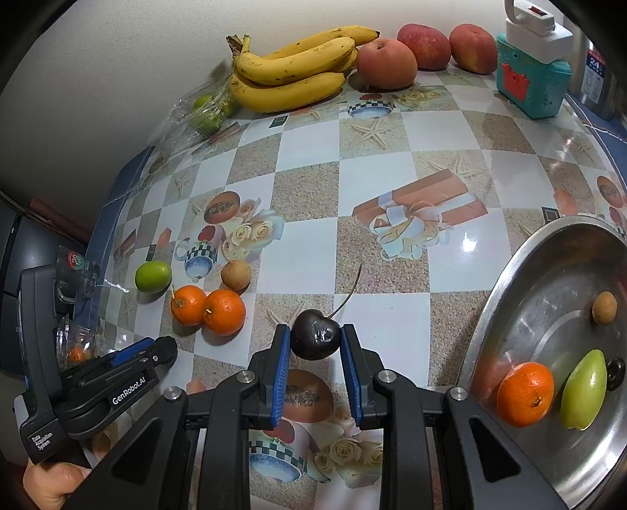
**Question:** Scanning the photo from its left edge to its right, does the centre come after or before the green fruit near (153, 275)?
**Answer:** after

**Question:** The green fruit near (153, 275) never gets reached by a sideways scan starting at the image centre if the scan goes which way, left or right?
**Answer:** right

